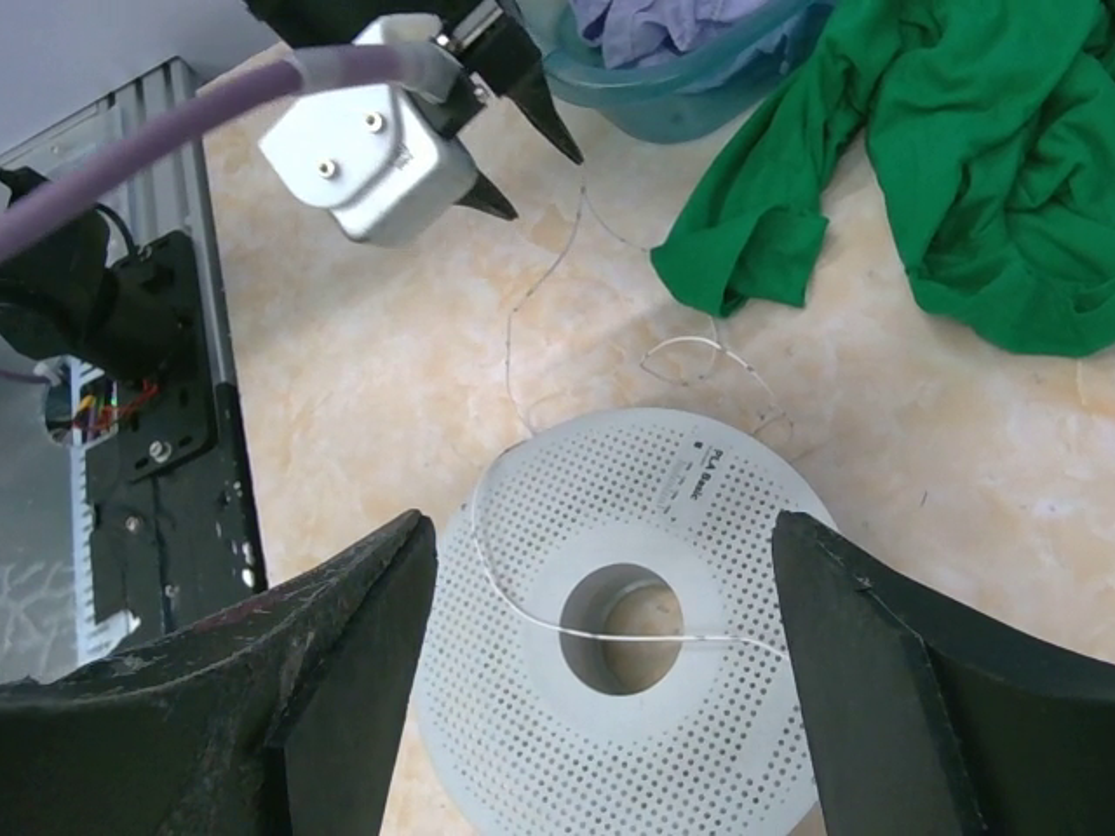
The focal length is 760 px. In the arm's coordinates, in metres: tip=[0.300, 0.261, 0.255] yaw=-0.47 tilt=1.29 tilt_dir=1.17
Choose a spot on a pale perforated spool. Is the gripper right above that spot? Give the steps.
Pale perforated spool: at (563, 758)
Spot straight below the gripper: (719, 640)
Offset right in the image ≈ -0.066 m
Offset up in the image ≈ -0.045 m
Image right, in the arm's axes = (cos(yaw), sin(yaw)) = (cos(-0.47), sin(-0.47)) = (0.892, -0.453)
Image up, in the arm's axes = (-sin(yaw), cos(yaw)) = (0.453, 0.892)
Move = offset right × image right + offset up × image up = -0.066 × (0.892, -0.453) + (-0.045) × (0.453, 0.892) = (-0.079, -0.010) m
Target = tip + move = (0.300, 0.261) + (-0.079, -0.010) = (0.221, 0.251) m
Length of the move = √((-0.079)² + (-0.010)²) = 0.080 m
Lined up (within 0.02 m)? 0.080 ≥ 0.02, so no
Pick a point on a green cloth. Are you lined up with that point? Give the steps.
Green cloth: at (1035, 105)
Spot straight below the gripper: (719, 640)
Offset right in the image ≈ 0.170 m
Offset up in the image ≈ 0.252 m
Image right, in the arm's axes = (cos(yaw), sin(yaw)) = (cos(-0.47), sin(-0.47)) = (0.892, -0.453)
Image up, in the arm's axes = (-sin(yaw), cos(yaw)) = (0.453, 0.892)
Move = offset right × image right + offset up × image up = 0.170 × (0.892, -0.453) + 0.252 × (0.453, 0.892) = (0.266, 0.148) m
Target = tip + move = (0.300, 0.261) + (0.266, 0.148) = (0.566, 0.409) m
Length of the move = √(0.266² + 0.148²) = 0.304 m
Lined up (within 0.02 m)? 0.304 ≥ 0.02, so no
